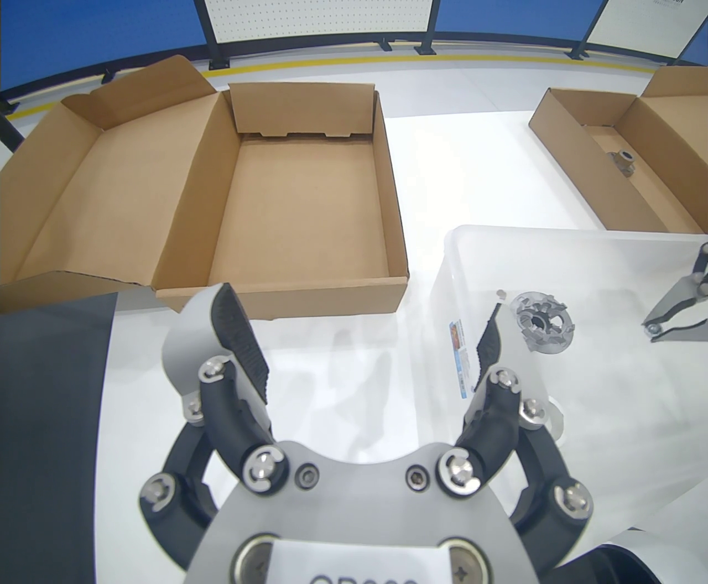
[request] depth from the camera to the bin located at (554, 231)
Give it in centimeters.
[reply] ~22.6 cm.
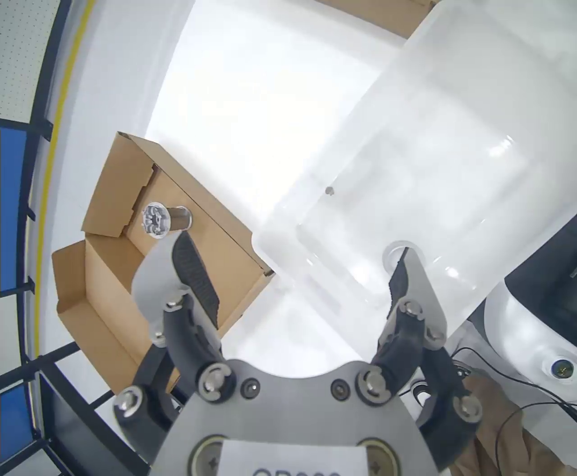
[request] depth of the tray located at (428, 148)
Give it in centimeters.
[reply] ~24.8 cm.
